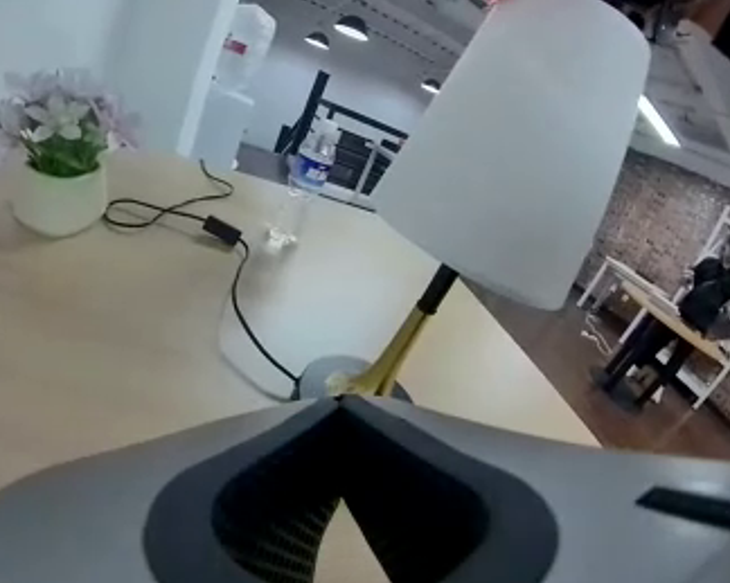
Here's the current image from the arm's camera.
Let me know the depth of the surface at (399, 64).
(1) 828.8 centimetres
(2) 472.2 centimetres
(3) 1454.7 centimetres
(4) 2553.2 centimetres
2
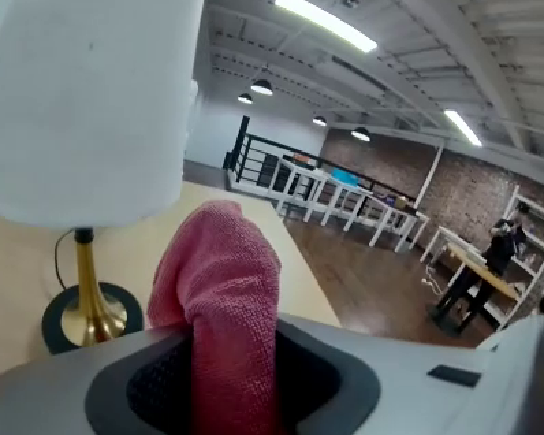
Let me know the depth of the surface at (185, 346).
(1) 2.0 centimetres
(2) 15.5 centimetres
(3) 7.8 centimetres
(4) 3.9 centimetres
3
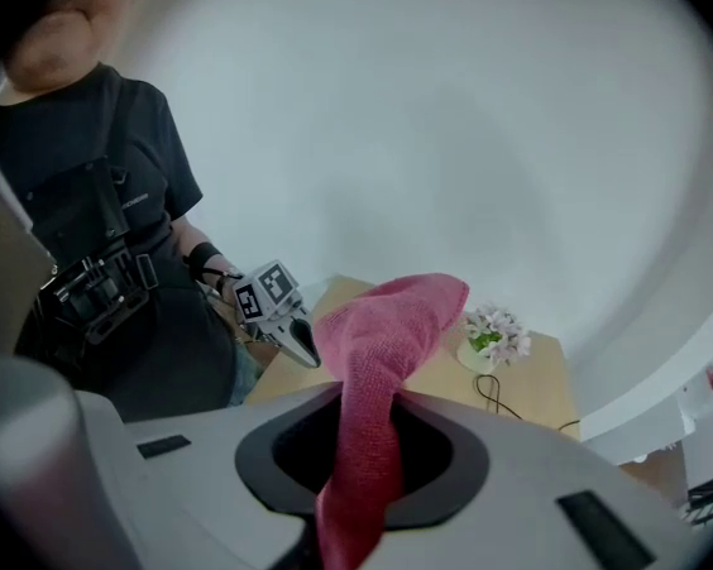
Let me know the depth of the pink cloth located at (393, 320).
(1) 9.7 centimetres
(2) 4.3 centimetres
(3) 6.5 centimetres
1
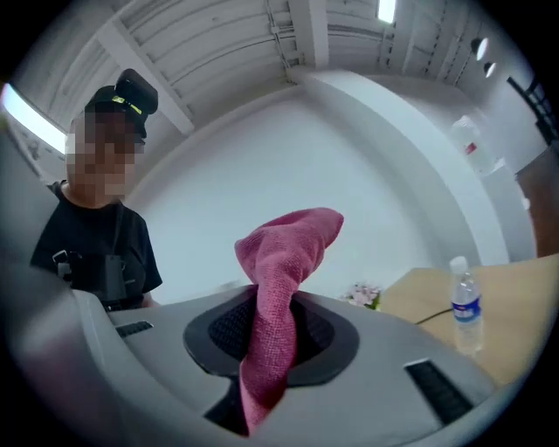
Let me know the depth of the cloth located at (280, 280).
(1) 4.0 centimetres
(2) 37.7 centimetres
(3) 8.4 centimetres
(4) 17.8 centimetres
3
